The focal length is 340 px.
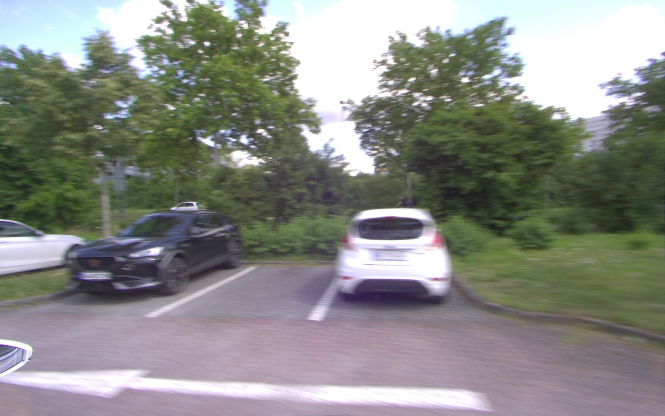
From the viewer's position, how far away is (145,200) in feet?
189

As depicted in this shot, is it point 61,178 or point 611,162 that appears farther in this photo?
point 61,178

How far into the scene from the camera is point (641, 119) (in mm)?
19757

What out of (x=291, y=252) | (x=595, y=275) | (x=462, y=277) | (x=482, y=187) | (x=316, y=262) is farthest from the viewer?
(x=482, y=187)

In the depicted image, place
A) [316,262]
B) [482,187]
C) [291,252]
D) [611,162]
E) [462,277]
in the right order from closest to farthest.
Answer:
[462,277]
[316,262]
[291,252]
[482,187]
[611,162]

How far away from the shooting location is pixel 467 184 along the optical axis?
12.1 m

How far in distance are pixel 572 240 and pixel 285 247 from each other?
10.3 metres

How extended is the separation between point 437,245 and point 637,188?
14090mm

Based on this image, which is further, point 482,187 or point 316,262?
point 482,187

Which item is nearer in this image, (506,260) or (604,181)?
(506,260)

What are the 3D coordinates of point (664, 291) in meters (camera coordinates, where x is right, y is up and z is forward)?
(4.16, -0.93, 4.27)

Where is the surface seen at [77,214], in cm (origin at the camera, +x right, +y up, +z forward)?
(-1291, 2, 1721)

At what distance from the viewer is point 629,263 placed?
6593 millimetres

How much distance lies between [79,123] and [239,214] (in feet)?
22.7

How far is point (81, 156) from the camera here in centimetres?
774

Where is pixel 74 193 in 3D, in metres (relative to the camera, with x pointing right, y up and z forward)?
(-12.48, 0.97, 16.41)

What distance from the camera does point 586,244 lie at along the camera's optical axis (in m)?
10.1

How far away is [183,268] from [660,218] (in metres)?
16.3

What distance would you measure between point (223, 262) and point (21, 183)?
14.3 m

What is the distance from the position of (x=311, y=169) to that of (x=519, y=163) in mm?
7987

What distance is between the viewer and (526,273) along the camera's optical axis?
6.47 meters

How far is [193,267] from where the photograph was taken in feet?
22.8

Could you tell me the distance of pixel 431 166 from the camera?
14.3 meters
